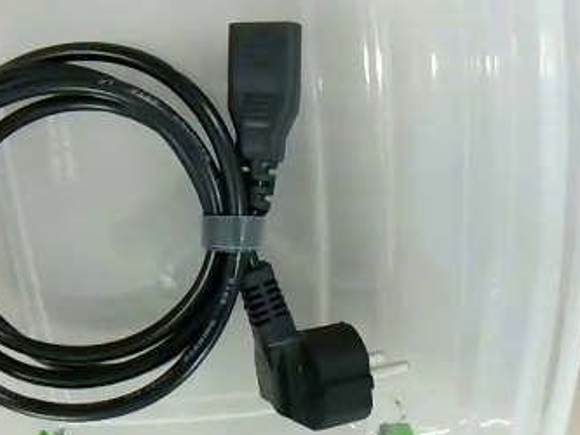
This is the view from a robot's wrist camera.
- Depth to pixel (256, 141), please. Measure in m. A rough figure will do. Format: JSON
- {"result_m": 0.20}
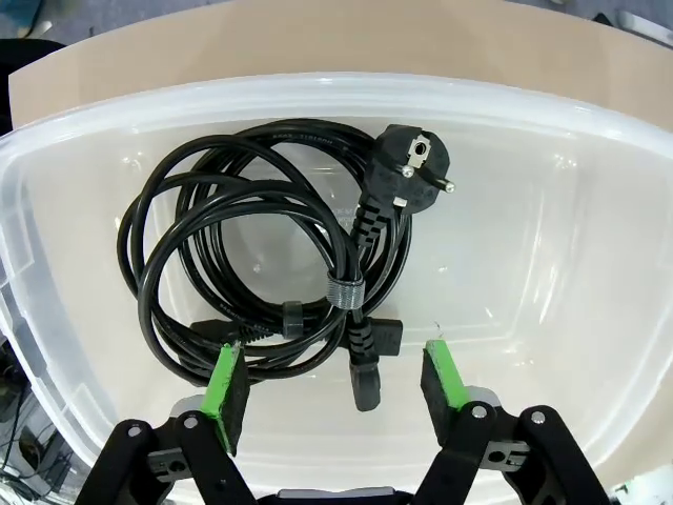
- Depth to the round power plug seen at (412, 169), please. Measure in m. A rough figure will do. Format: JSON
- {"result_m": 0.15}
